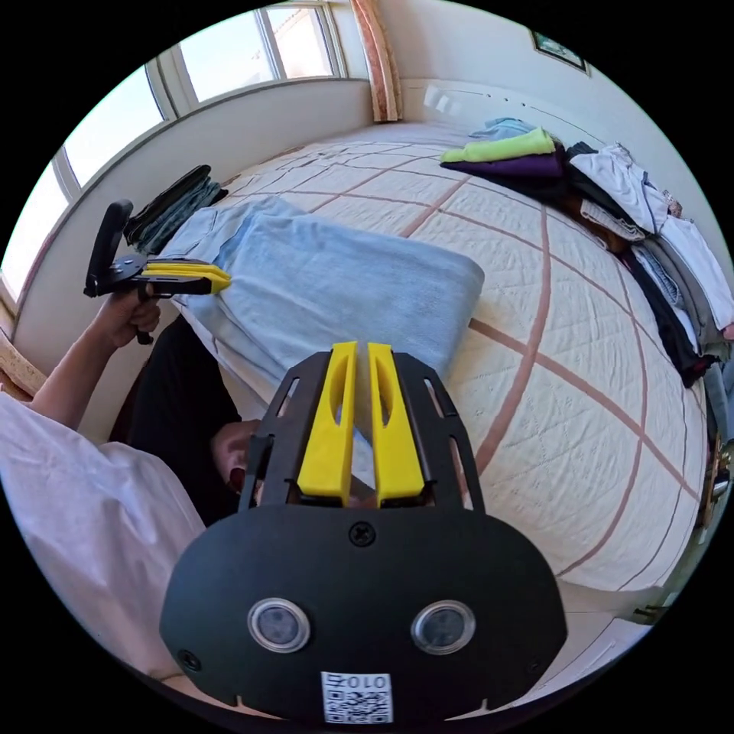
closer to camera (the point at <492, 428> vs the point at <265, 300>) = The point at <492, 428>.
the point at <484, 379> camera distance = 6.6 inches.
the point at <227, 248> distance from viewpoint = 10.5 inches.
